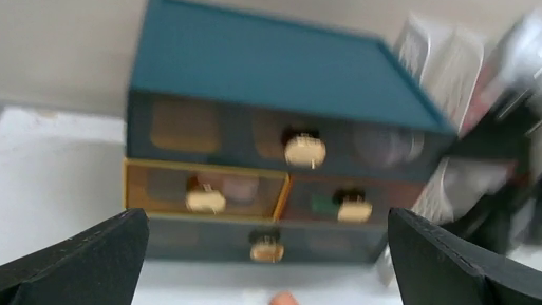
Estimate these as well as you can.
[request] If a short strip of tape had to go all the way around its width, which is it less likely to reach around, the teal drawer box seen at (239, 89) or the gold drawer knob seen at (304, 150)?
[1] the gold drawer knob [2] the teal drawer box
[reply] [2] the teal drawer box
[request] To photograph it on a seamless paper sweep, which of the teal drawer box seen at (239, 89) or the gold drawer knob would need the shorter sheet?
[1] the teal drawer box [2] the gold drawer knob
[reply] [2] the gold drawer knob
